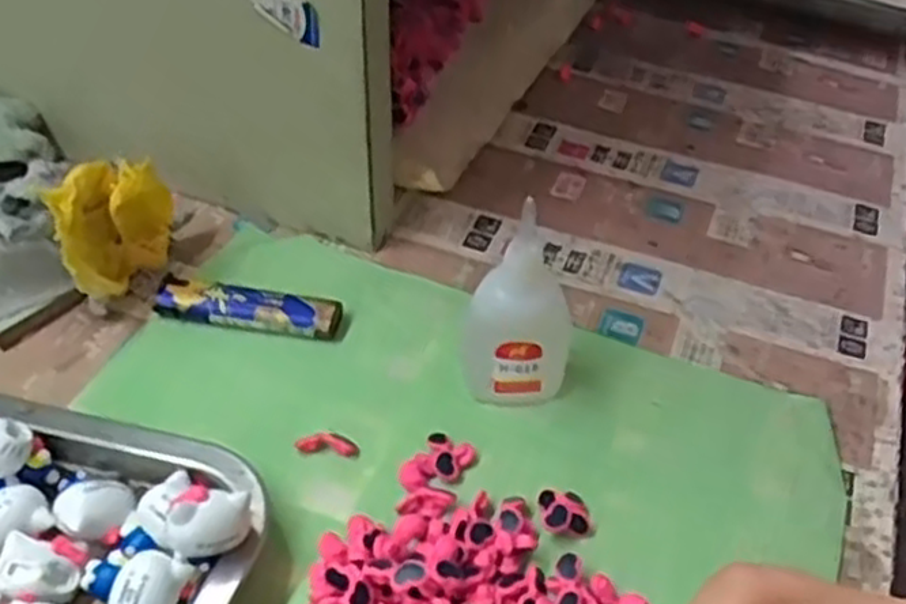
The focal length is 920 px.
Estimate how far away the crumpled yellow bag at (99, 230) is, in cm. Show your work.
Edge pixels: (105, 160), (105, 300)
Physical size ≈ 6.0 cm
Size in pixels = 300 - 160 = 140 px
Distance from the camera = focal length * physical size / size in pixels = 920 * 6.0 / 140 = 39.4 cm
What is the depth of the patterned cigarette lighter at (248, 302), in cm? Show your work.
Edge pixels: (156, 293), (340, 323)
Physical size ≈ 8.3 cm
Size in pixels = sqrt((340 - 156)^2 + (323 - 293)^2) = 186 px
Distance from the camera = focal length * physical size / size in pixels = 920 * 8.3 / 186 = 41.1 cm
